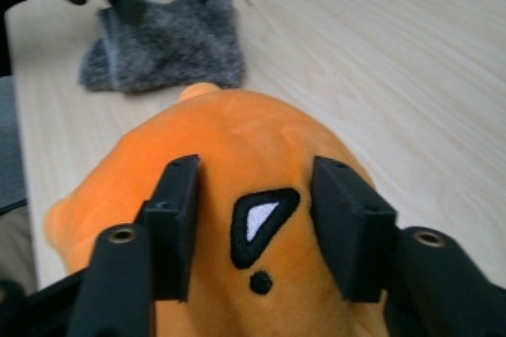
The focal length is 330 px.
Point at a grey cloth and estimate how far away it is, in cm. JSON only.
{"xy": [177, 50], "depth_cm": 28.0}
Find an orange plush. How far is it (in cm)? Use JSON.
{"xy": [264, 292], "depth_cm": 8.3}
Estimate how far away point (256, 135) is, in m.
0.105
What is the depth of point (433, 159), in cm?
22.0
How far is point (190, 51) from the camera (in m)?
0.279
